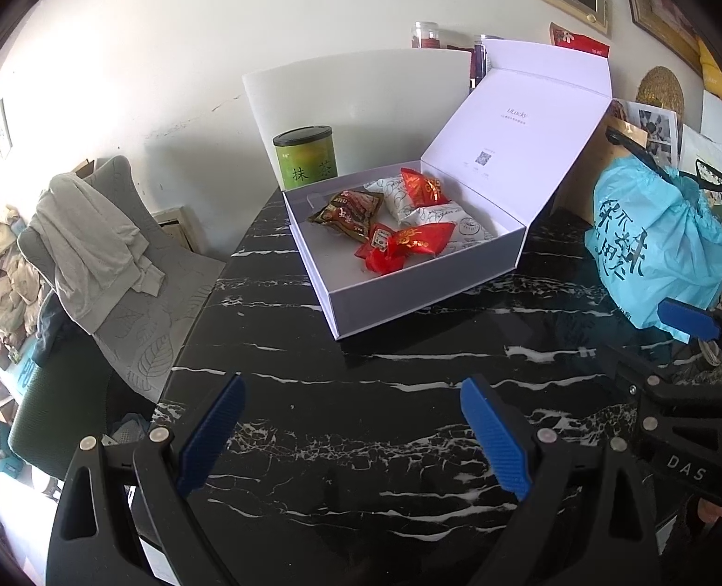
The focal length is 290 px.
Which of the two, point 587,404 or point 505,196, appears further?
point 505,196

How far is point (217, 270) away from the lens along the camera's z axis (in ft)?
2.648

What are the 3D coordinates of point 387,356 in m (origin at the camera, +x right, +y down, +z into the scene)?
(0.023, 0.055, 0.244)

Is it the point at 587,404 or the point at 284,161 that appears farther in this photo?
the point at 284,161

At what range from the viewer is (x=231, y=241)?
869 mm

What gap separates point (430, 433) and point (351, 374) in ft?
0.272

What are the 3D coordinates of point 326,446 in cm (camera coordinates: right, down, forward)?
(-2.5, 11.5, 19.1)

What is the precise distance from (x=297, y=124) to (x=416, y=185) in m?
0.217

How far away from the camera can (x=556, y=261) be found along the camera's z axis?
30.7 cm

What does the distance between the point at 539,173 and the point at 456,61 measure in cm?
23.1

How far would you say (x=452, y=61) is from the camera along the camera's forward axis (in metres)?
0.313

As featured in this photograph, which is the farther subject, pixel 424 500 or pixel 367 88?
pixel 367 88

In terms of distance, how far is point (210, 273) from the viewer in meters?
0.787

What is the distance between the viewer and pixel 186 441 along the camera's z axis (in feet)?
0.211

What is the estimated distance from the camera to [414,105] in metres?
0.373

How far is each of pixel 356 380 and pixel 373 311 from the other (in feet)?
0.201

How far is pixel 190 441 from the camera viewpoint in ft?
0.214
